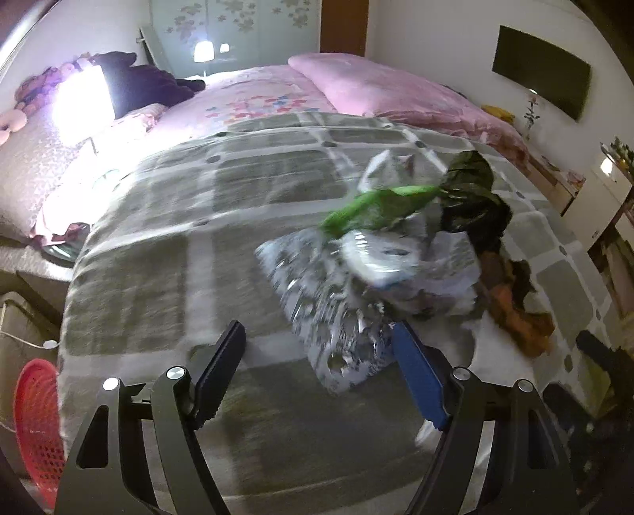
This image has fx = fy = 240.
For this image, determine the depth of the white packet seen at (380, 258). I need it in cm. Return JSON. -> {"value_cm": 11.3}
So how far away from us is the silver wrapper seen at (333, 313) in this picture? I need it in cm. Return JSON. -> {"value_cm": 11.5}
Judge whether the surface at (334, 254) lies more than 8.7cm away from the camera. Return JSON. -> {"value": true}
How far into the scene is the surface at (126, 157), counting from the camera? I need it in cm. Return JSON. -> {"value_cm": 55.5}
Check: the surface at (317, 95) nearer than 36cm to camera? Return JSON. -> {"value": false}
